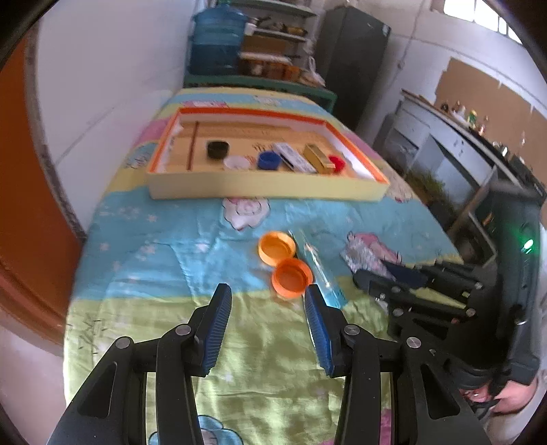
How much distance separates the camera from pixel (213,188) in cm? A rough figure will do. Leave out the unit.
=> 20
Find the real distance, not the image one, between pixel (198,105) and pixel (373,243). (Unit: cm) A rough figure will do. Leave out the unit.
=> 49
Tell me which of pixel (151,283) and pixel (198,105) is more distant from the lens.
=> pixel (198,105)
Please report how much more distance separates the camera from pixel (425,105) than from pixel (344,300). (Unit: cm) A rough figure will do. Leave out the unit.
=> 72
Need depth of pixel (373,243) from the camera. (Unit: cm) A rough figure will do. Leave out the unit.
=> 21
